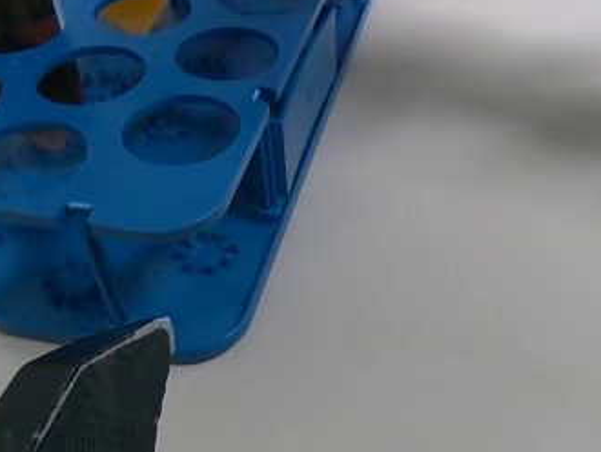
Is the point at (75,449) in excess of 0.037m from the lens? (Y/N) Y
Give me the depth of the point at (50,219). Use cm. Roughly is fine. 16
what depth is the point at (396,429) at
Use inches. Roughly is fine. 7
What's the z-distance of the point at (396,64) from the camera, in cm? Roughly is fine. 28
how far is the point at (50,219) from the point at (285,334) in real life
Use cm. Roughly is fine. 6
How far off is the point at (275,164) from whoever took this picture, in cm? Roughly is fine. 21
